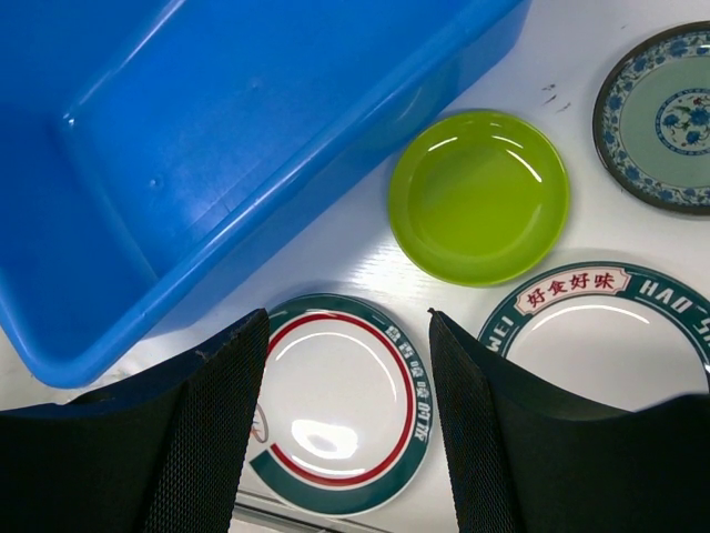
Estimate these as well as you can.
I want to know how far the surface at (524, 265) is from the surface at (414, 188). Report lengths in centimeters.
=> Somewhere around 11.7 cm.
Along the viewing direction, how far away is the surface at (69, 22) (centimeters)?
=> 44.7 cm, roughly.
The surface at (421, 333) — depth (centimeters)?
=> Its depth is about 39.0 cm.
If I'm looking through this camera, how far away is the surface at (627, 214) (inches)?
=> Estimated at 13.8 in.
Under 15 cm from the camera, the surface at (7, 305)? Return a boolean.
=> False
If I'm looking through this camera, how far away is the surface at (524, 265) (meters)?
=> 0.358 m or so.
